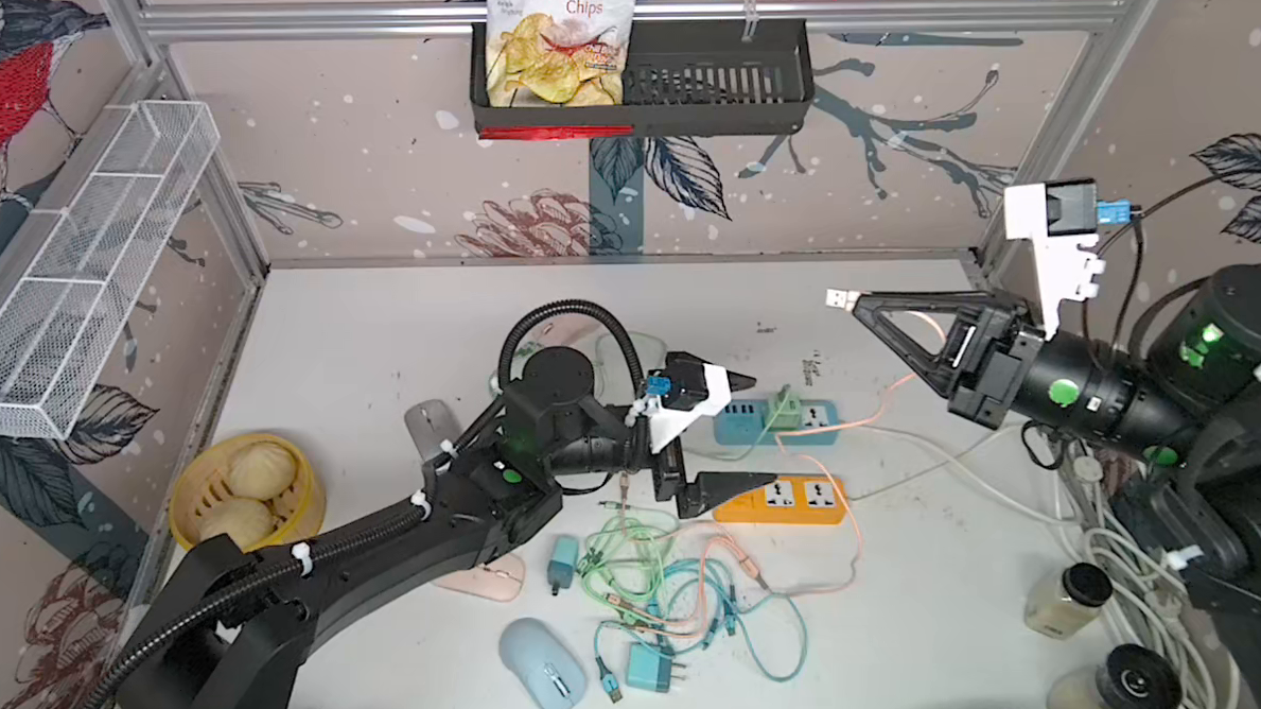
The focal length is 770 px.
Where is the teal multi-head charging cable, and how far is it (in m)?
(661, 623), 0.854 m
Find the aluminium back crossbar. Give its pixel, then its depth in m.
(636, 10), 0.891 m
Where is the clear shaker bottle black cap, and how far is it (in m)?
(1064, 606), 0.812 m
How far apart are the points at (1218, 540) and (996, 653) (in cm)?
54.1
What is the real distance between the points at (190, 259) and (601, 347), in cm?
60.6
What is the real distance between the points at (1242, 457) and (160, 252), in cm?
91.1
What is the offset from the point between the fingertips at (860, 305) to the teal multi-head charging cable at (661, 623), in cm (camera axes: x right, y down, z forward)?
-9.8, 34.3, 34.2
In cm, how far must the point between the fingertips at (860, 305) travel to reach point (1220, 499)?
21.1
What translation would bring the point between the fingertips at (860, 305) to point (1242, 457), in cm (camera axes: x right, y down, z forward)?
16.6, 8.4, -10.3
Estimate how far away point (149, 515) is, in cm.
98.7
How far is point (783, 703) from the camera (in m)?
0.82
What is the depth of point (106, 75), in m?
0.94
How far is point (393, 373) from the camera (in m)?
1.10
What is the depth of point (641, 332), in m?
1.14
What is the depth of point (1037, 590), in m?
0.88
